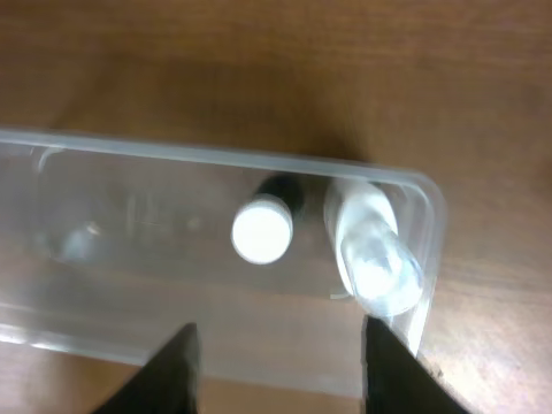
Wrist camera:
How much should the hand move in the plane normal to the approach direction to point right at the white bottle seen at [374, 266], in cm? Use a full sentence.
In the tool frame, pointing the fingers straight at the white bottle seen at [374, 266] calls for a shift of 5.1 cm to the right and 3.0 cm down.
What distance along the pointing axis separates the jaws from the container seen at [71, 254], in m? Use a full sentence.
Moving straight along its axis, the tool tip reaches the level of the container seen at [71, 254] after 0.214 m.
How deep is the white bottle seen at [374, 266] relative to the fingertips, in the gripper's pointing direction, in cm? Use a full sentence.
Along the gripper's pointing direction, the white bottle seen at [374, 266] lies ahead of the fingertips by 7.9 cm.
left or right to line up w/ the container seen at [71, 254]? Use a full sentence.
Horizontally, the container seen at [71, 254] is offset from the gripper to the left.
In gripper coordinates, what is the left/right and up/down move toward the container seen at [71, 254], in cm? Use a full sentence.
To center the container seen at [71, 254] on the tool axis, the gripper moves 17.8 cm to the left and 10.9 cm down.
